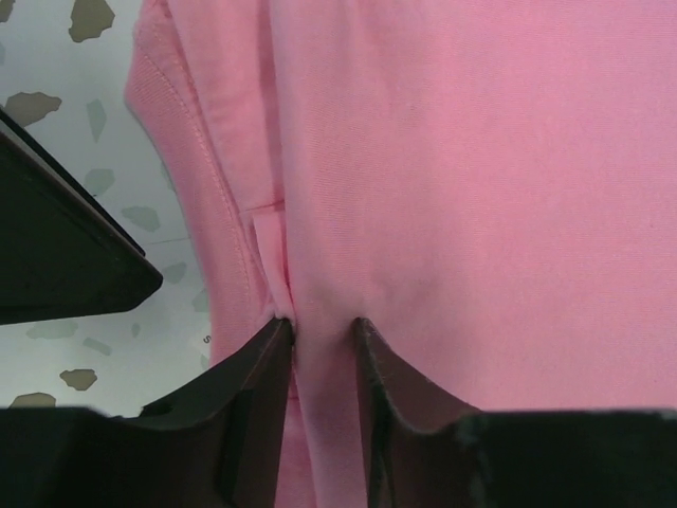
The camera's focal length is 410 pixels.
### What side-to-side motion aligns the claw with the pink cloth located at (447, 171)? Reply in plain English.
The lateral shift required before the jaws line up with the pink cloth located at (447, 171) is 4.4cm to the right.

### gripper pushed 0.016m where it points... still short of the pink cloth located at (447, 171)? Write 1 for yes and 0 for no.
1

